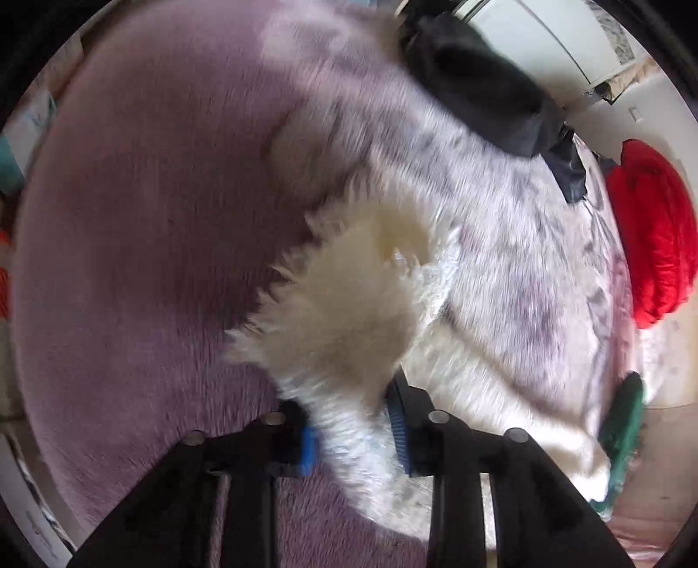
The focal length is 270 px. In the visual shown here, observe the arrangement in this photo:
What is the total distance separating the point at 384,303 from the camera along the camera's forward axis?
4.05 inches

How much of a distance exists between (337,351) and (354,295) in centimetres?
2.2

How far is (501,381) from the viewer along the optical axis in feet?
0.45

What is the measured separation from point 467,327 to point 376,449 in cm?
8.1

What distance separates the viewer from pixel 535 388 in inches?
6.05

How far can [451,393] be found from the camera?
0.395 feet

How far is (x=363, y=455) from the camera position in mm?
93

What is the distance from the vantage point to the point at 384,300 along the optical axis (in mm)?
103

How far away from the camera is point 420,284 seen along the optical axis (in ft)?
0.36

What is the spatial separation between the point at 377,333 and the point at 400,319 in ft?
0.04

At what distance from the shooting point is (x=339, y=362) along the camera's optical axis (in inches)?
3.70

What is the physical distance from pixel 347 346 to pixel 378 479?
0.06 m

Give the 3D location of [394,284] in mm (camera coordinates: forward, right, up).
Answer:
(106, 17, 5)

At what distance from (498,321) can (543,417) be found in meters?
0.11

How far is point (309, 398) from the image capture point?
0.09 m

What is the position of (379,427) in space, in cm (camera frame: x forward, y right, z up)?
(9.1, 1.1, -4.9)

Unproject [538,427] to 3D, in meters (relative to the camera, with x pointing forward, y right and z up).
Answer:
(0.152, 0.147, -0.102)
